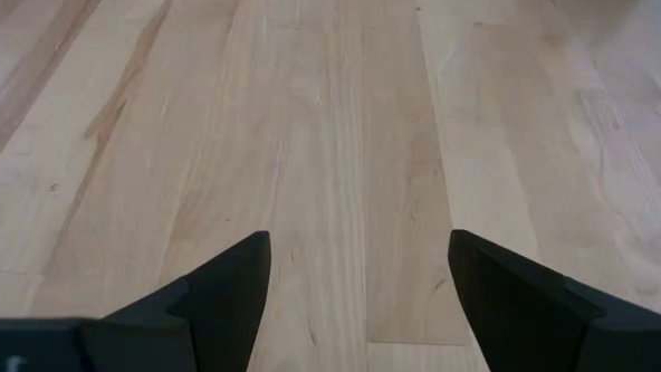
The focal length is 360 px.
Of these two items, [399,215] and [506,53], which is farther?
[506,53]

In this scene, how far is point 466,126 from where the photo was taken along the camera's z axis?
228 mm

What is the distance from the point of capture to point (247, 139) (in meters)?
0.199

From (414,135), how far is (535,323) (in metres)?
0.159

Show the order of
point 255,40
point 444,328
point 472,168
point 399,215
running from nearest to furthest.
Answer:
1. point 444,328
2. point 399,215
3. point 472,168
4. point 255,40

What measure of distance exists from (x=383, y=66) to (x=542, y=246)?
147 mm

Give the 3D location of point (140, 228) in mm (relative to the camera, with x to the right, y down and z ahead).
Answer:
(-88, 20, 164)

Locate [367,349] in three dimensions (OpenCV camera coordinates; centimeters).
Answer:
(1.6, 6.8, 15.2)

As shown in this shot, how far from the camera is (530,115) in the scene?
243 millimetres

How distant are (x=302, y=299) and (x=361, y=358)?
0.034 m

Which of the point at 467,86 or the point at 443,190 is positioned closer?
the point at 443,190

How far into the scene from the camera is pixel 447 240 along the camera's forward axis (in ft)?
0.604

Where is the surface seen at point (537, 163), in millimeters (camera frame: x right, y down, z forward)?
(125, -14, 221)

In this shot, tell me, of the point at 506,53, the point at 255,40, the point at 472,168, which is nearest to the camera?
the point at 472,168

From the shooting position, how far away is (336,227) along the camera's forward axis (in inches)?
7.05

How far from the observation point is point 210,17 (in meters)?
0.250

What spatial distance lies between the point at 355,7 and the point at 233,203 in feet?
0.627

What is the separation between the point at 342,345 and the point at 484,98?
7.28 inches

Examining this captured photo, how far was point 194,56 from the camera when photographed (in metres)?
0.227

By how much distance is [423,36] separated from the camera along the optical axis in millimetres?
272

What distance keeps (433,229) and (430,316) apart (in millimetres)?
44

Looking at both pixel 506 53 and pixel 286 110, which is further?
pixel 506 53

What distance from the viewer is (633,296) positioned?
0.600 ft
